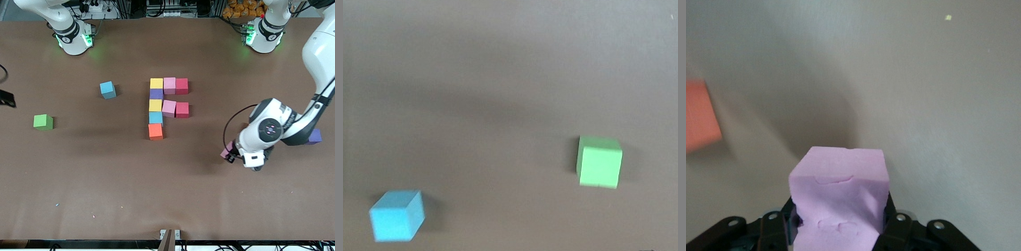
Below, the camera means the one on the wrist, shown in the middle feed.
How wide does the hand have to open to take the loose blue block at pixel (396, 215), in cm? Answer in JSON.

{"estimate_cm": 9}

